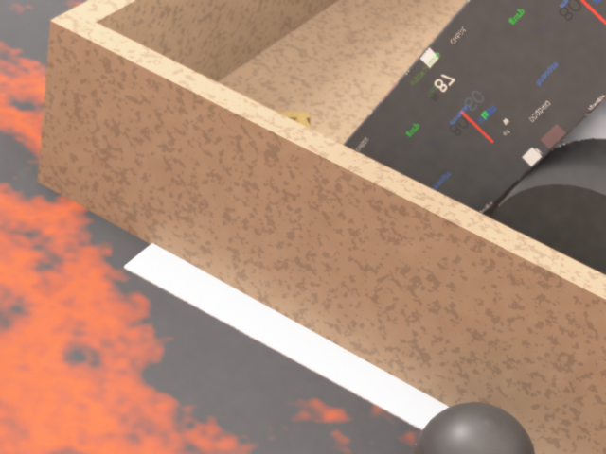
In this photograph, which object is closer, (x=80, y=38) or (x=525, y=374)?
(x=525, y=374)

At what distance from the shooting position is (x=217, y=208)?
19.14 inches

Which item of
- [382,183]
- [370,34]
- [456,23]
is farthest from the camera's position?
[370,34]

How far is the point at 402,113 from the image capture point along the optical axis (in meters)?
0.503

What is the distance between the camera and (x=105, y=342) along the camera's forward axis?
0.466m

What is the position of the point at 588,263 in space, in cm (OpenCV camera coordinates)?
(10.3, 1.3, 47.3)

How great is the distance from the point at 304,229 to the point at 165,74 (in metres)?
0.075

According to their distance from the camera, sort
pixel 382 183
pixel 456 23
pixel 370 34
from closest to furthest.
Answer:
pixel 382 183 → pixel 456 23 → pixel 370 34

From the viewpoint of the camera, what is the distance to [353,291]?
0.471 meters

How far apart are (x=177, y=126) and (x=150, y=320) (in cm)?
7.1

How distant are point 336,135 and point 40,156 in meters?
0.139

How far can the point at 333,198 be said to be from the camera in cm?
45.5

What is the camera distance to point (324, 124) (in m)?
0.598

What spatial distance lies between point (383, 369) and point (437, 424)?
0.064 meters

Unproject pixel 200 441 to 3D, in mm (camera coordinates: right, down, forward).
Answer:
(-34, 72, 439)

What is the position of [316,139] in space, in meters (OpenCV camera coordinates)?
(0.005, -0.030, 0.457)

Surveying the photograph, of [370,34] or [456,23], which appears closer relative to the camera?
[456,23]

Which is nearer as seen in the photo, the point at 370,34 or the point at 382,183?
the point at 382,183

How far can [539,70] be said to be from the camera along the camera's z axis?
0.465 m

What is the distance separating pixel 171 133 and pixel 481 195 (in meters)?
0.120

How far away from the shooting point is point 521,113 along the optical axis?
1.563ft

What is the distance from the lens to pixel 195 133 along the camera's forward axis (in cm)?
47.4

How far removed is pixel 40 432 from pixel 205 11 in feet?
0.705
